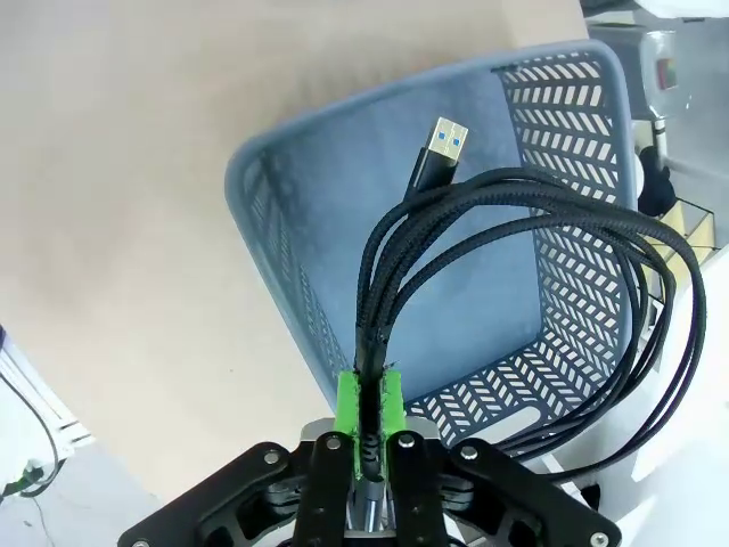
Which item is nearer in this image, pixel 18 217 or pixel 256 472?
pixel 256 472

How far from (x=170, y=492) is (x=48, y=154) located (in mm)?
369

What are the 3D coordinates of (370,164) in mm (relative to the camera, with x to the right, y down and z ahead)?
(5, -86, 296)

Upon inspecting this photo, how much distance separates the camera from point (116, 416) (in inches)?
13.13

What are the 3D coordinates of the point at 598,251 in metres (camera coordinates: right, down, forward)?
(0.172, -0.023, 0.269)

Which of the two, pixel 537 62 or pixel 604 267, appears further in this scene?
pixel 604 267

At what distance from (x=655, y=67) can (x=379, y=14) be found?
1.023 m

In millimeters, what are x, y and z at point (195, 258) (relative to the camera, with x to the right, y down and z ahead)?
(-128, -18, 295)

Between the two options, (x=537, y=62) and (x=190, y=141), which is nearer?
(x=537, y=62)

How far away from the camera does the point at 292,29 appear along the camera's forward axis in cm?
24.3

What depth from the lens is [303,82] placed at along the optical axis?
26.2 centimetres

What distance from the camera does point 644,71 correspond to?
31.41 inches

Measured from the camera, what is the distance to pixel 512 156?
31.8cm

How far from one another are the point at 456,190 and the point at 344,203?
0.599 ft

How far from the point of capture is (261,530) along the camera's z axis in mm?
93

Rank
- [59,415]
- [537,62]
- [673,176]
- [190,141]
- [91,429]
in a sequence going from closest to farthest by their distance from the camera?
[537,62] → [190,141] → [91,429] → [59,415] → [673,176]

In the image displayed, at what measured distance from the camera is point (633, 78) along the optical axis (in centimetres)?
84.7

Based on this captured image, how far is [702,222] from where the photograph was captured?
4.101 feet

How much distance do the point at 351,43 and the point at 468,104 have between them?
0.332 ft

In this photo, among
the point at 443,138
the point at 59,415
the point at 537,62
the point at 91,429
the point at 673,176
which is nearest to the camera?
the point at 443,138

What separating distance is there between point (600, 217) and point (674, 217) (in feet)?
5.510

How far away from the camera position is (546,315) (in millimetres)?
390

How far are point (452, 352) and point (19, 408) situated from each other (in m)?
0.593
